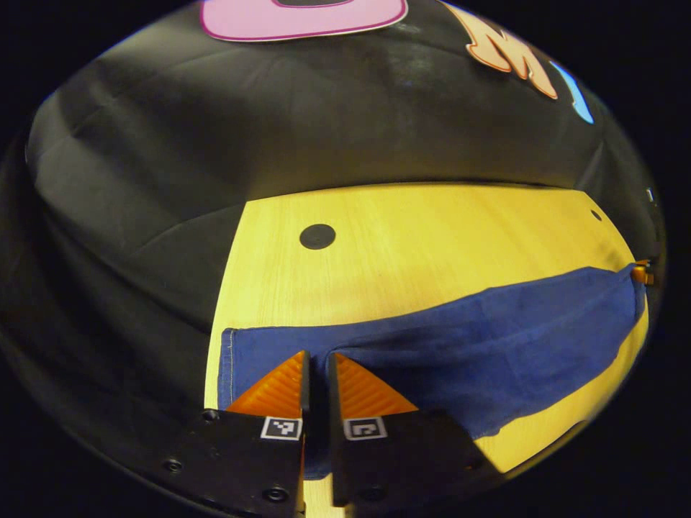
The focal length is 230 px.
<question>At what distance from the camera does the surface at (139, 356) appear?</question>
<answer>Around 13.1 in</answer>
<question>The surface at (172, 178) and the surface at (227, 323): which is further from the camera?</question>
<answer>The surface at (172, 178)</answer>
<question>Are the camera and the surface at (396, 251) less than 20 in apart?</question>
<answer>Yes</answer>
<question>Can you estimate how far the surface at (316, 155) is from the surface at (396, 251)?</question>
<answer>Around 8.4 in</answer>
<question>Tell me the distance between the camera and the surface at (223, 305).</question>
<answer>Around 10.4 in</answer>
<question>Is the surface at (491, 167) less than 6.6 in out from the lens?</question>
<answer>No</answer>
